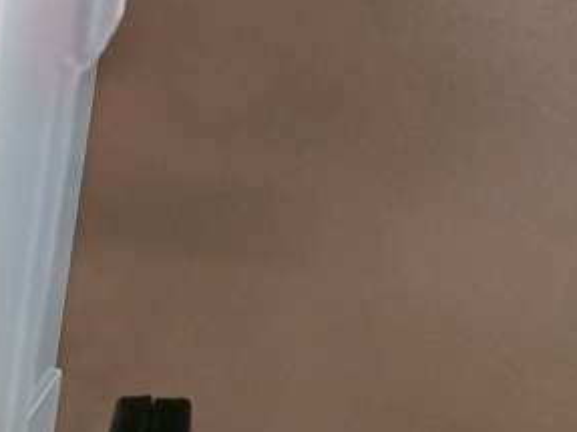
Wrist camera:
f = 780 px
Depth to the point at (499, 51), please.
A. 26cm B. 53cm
A
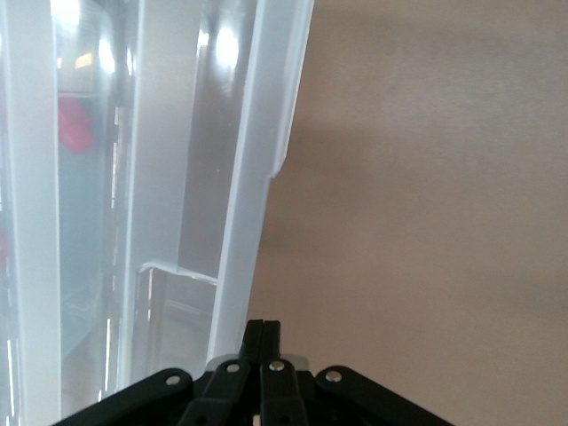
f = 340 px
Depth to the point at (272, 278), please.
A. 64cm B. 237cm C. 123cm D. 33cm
D
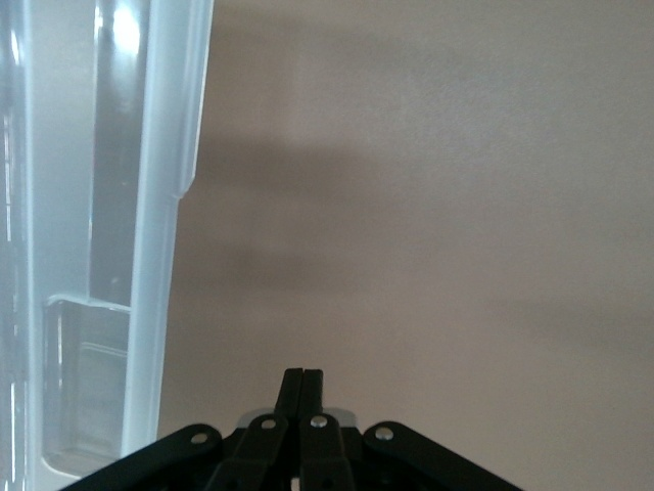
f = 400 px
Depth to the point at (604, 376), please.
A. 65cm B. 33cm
B
